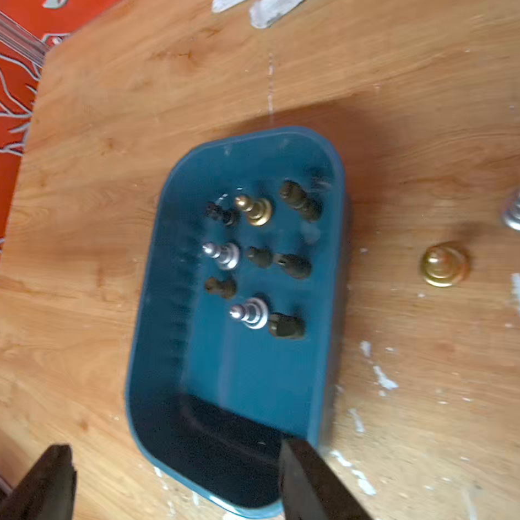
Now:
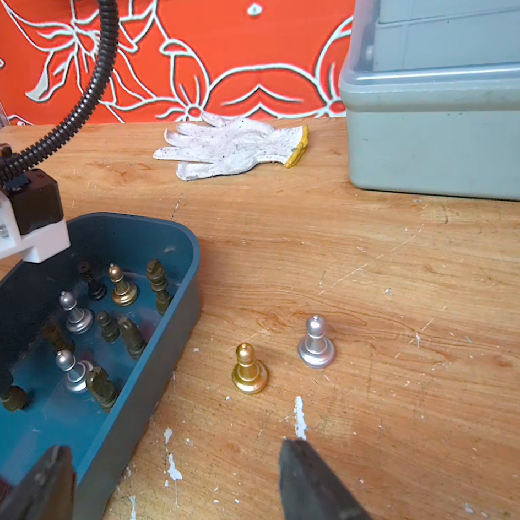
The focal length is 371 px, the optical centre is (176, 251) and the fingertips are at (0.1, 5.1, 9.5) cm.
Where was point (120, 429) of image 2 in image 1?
[329, 363]
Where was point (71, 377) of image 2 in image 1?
[249, 319]
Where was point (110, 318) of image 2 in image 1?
[261, 252]
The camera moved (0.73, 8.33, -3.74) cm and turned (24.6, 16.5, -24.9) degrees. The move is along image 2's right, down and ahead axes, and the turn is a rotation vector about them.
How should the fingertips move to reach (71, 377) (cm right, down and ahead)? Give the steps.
Match in image 1: (249, 319)
Lens distortion: small
Corrected for the turn = (249, 319) rotated by (-24.6, -16.5, 24.9) degrees = (64, 512)
Parallax in y = 512 − 377 = 135 px
Pixels from centre = 512 − 251 = 261 px
Depth = (focal length × move down − pixels from centre × move ahead) / parallax = (371 × 8.33 − 261 × (-3.74)) / 135 = (3090.43 − (-976.14)) / 135 = 4066.57 / 135 = 30.1 cm
Right of the camera ≈ -8.5 cm
Down from the camera ≈ 9.5 cm
From the fingertips = (right, down, depth) − fingertips = (-8.5, 9.5, 30.1) − (0.1, 5.1, 9.5) = (-8.6, 4.4, 20.6) cm
If I closed now, would that point be between the fingertips? no
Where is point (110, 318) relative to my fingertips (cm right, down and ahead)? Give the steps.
Match in image 1: (261, 252)
Lens distortion: small
Corrected for the turn = (261, 252) rotated by (-24.6, -16.5, 24.9) degrees = (112, 432)
Parallax in y = 432 − 318 = 114 px
Pixels from centre = 432 − 251 = 181 px
Depth = (focal length × move down − pixels from centre × move ahead) / parallax = (371 × 8.33 − 181 × (-3.74)) / 114 = (3090.43 − (-676.94)) / 114 = 3767.37 / 114 = 33.0 cm
Right of the camera ≈ -5.9 cm
Down from the camera ≈ 5.6 cm
From the fingertips = (right, down, depth) − fingertips = (-5.9, 5.6, 33.0) − (0.1, 5.1, 9.5) = (-6.0, 0.5, 23.5) cm
If I closed now, would that point be between the fingertips? no
